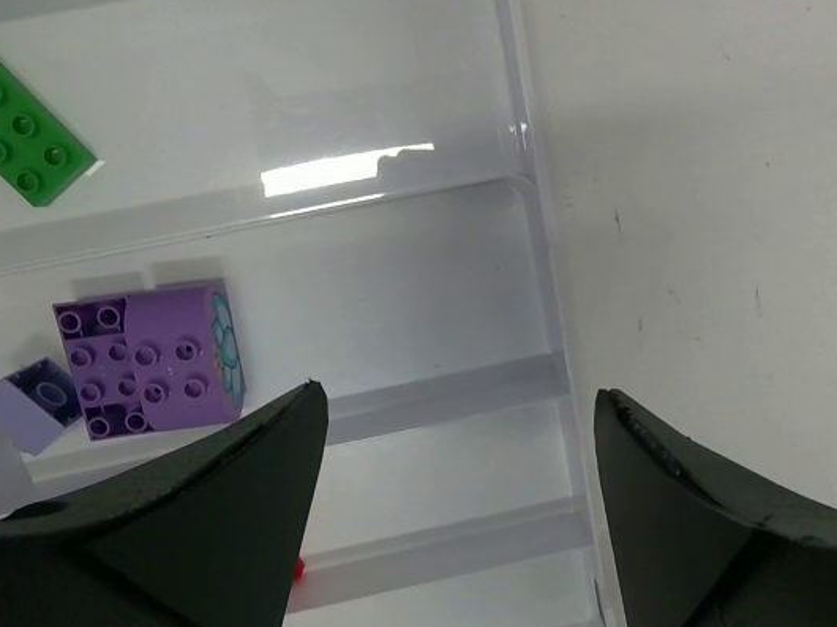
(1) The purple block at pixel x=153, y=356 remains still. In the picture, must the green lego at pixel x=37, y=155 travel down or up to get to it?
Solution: down
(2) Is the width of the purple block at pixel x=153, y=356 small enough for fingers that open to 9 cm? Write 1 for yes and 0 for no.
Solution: 1
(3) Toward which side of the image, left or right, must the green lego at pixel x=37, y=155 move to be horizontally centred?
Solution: right
